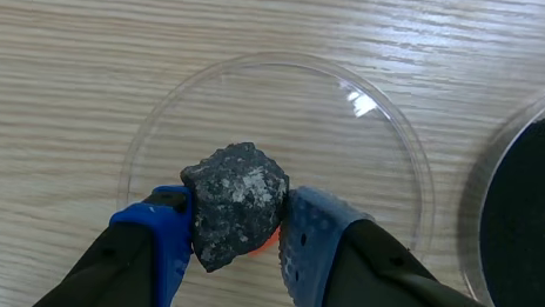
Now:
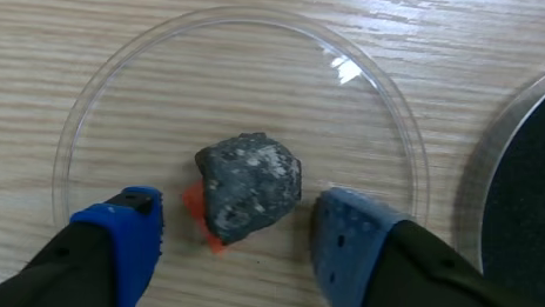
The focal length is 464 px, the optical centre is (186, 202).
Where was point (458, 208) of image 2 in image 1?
[461, 218]
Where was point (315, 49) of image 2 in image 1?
[336, 85]
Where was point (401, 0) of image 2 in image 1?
[408, 45]
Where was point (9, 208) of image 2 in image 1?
[77, 216]
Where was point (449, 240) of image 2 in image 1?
[453, 245]
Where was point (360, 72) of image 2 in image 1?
[375, 105]
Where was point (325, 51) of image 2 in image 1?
[342, 86]
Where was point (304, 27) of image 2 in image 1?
[328, 67]
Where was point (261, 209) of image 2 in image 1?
moved
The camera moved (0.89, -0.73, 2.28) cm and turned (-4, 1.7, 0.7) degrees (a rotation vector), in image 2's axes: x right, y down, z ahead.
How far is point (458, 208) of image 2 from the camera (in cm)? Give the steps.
In image 1: (461, 218)
Lens distortion: small
Corrected for the turn = (461, 218) rotated by (4, -1.7, -0.7) degrees = (443, 182)
Shift in y = 182 - 208 = -26 px
Pixels from centre = 182 - 202 = -20 px
Depth = (focal length × move down - pixels from centre × move ahead) / shift = (464 × (-0.73) - (-20) × 2.28) / (-26) = (-338.72 - (-45.6)) / (-26) = -293.12 / (-26) = 11.3 cm
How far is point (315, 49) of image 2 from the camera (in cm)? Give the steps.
In image 1: (336, 85)
Lens distortion: small
Corrected for the turn = (336, 85) rotated by (4, -1.7, -0.7) degrees = (322, 49)
Shift in x = 322 - 315 = 7 px, too small to triangulate
Estimated depth ≈ 11.7 cm
